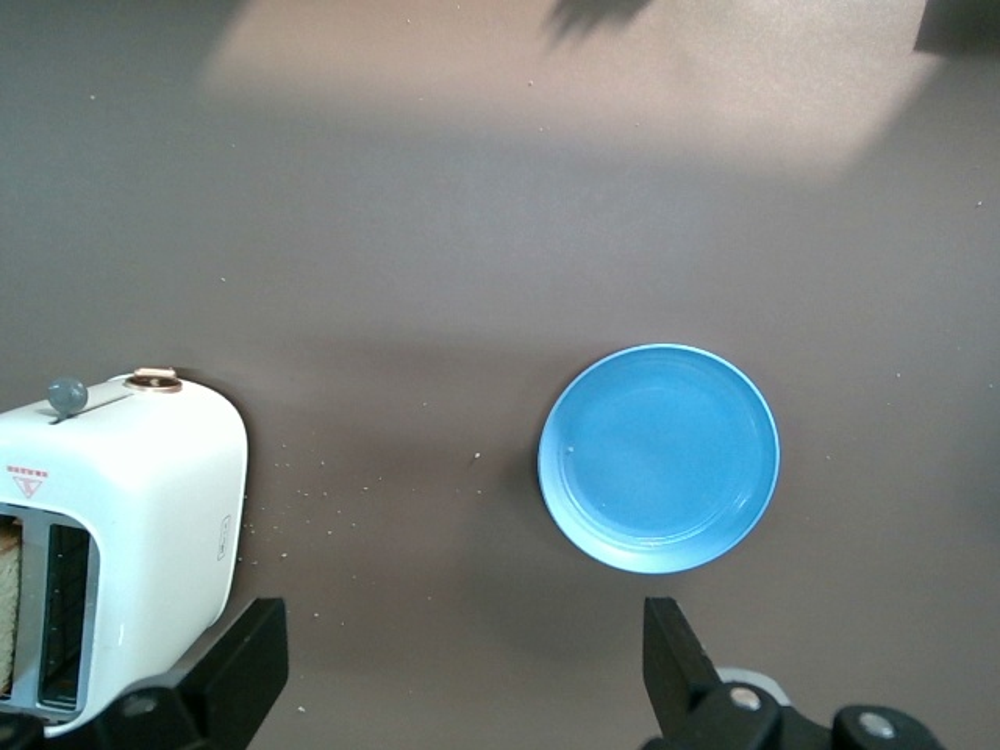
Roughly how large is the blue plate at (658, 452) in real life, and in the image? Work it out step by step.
Actual span ≈ 19.7 cm
Edge pixels: (539, 458), (778, 458)
Span in the image = 778 - 539 = 239 px
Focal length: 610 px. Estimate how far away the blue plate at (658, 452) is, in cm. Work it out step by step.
Distance = focal length * actual span / span in the image = 610 * 19.7 / 239 = 50.3 cm
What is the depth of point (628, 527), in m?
0.53
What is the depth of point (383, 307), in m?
0.50
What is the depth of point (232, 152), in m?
0.48
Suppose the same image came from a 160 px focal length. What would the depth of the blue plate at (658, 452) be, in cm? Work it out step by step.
Distance = focal length * actual span / span in the image = 160 * 19.7 / 239 = 13.2 cm
